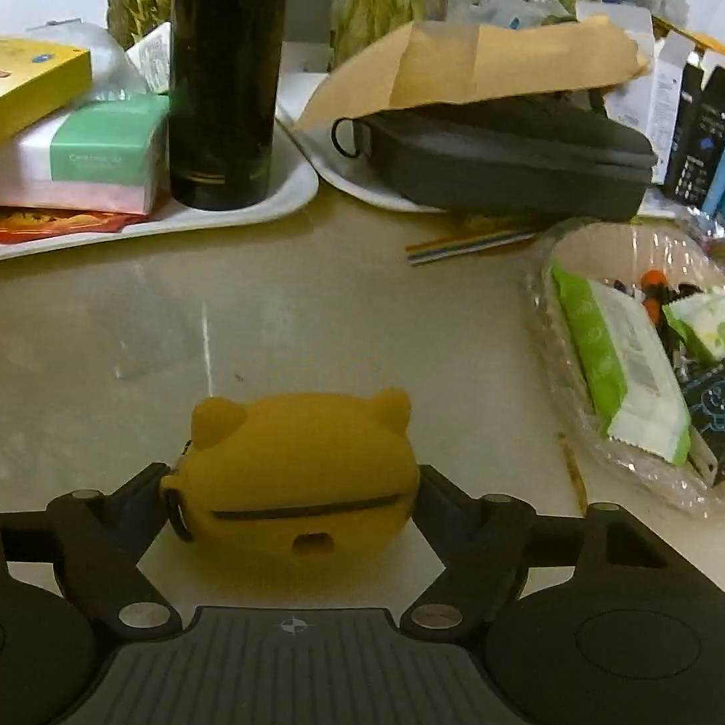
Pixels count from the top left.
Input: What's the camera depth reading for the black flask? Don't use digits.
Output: nine inches
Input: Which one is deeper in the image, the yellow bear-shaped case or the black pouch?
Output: the black pouch
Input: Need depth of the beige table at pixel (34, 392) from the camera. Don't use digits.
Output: eight inches
